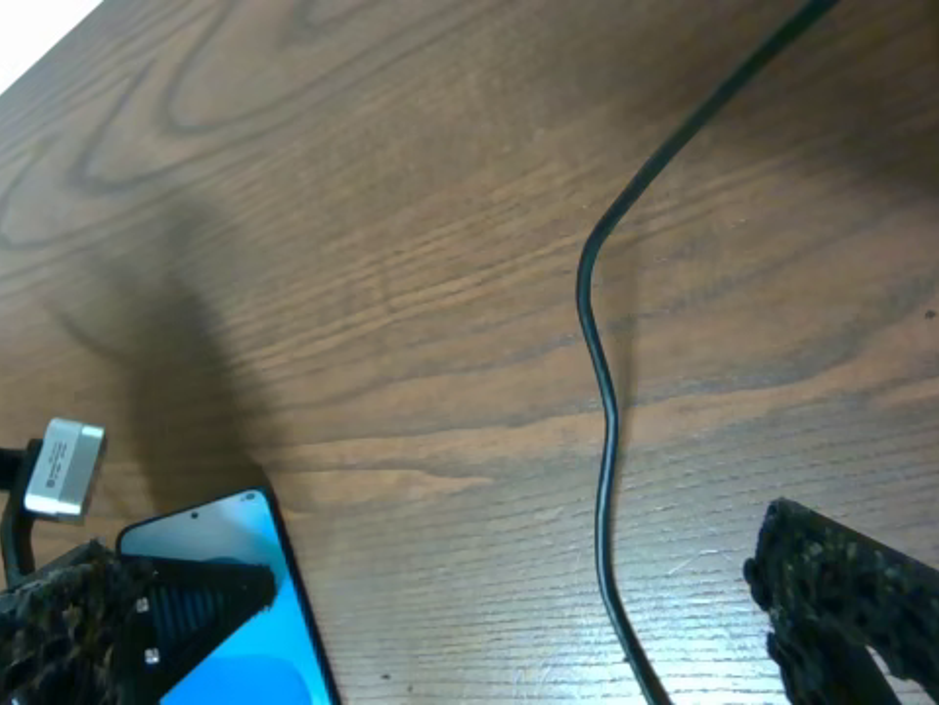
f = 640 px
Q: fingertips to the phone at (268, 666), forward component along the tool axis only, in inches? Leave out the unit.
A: 6.1
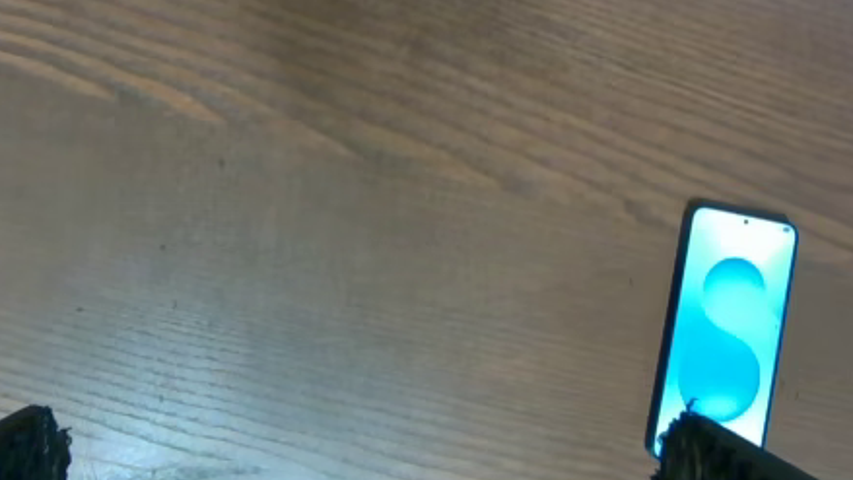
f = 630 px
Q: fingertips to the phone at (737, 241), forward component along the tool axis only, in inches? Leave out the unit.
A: 10.7
